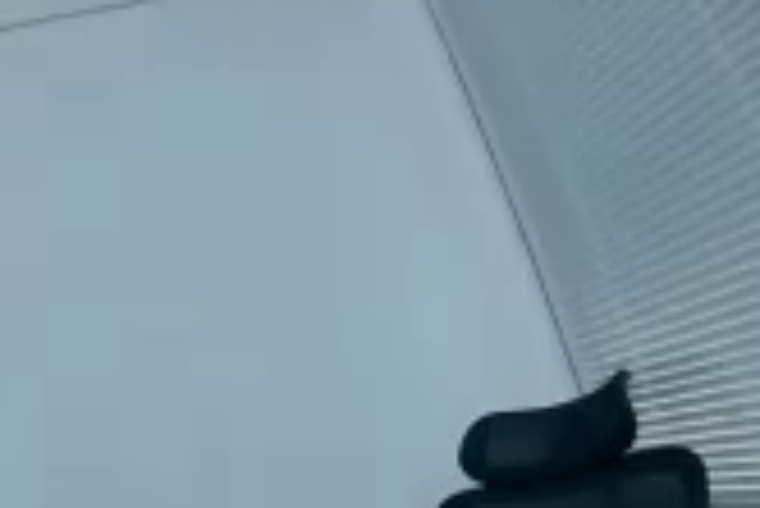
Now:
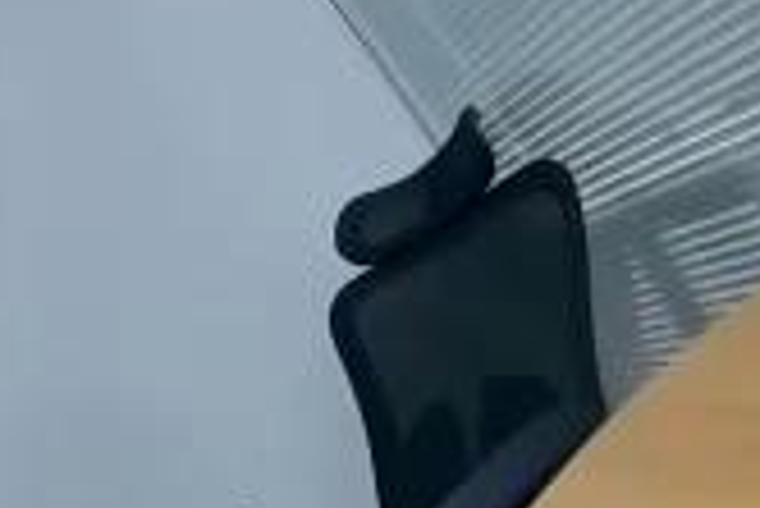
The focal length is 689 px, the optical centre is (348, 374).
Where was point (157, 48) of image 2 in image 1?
[341, 212]
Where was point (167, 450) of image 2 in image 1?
out of view
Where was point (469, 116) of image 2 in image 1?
[620, 373]
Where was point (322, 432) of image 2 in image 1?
out of view
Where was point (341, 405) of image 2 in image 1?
out of view
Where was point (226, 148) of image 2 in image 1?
[378, 326]
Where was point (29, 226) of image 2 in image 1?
[177, 345]
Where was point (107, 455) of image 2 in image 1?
out of view
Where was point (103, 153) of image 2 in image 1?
[264, 297]
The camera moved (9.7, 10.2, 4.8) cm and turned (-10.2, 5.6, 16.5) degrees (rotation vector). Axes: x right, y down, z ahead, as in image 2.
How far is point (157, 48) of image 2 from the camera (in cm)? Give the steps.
Match in image 1: (341, 212)
Lens distortion: too large to triangulate
Depth ≈ 122.5 cm
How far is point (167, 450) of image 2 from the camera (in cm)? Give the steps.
Match in image 1: out of view, so can't triangulate
Depth ≈ 119.9 cm
